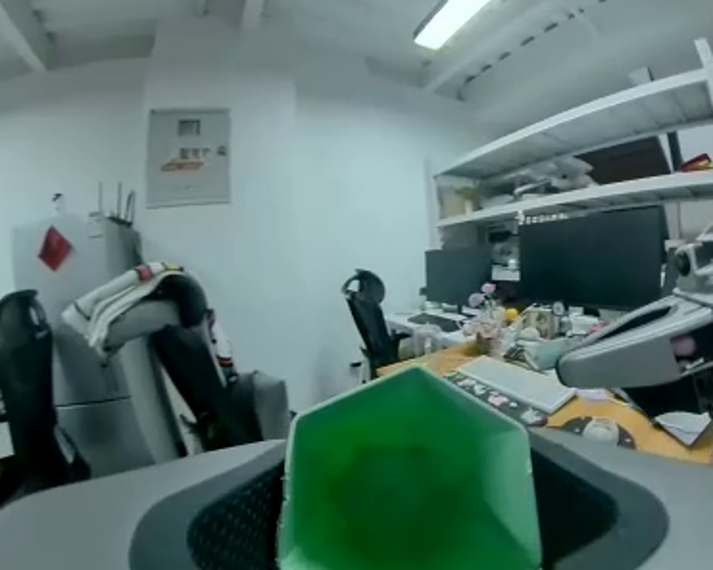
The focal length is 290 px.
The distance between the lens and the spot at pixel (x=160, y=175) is 1.4 m.
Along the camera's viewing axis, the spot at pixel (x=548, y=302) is 1.1 m out.
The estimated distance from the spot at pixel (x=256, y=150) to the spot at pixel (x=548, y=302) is 1.7 m.
